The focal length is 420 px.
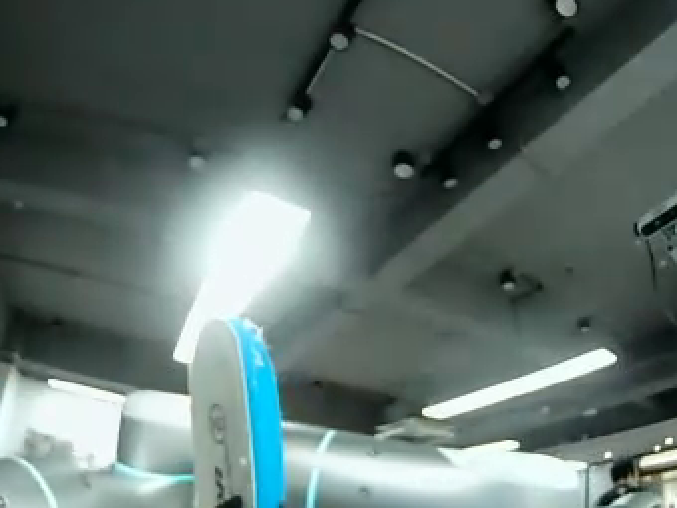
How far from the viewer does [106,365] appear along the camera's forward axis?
3781 mm

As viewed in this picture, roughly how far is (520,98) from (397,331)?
6.724ft

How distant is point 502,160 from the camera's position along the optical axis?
5.716 ft

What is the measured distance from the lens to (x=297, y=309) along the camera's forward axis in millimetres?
3316

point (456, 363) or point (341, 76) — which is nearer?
point (341, 76)

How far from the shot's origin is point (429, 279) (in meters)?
2.847

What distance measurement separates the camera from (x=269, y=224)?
74.39 inches

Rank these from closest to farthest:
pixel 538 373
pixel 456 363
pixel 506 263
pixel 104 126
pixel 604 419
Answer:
pixel 104 126
pixel 506 263
pixel 538 373
pixel 456 363
pixel 604 419

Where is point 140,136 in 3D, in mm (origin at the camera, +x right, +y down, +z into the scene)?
(-1032, -694, 2073)

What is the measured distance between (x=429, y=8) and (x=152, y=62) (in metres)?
1.240

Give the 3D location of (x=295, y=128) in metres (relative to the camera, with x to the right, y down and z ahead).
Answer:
(-0.192, -0.639, 2.063)

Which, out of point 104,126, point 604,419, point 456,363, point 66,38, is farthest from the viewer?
point 604,419

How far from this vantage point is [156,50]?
5.502 ft

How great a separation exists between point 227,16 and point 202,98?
477mm

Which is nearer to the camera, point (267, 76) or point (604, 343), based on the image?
point (267, 76)

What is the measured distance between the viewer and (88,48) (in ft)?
5.270

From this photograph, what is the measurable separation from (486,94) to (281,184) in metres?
1.224

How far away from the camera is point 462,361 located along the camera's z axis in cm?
350.4

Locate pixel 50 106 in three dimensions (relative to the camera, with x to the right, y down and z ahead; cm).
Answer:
(-148.7, -91.9, 183.2)

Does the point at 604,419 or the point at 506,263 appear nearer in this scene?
the point at 506,263

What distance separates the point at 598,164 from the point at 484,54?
853mm

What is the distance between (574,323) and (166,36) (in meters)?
3.445

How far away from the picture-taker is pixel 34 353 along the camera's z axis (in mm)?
3509
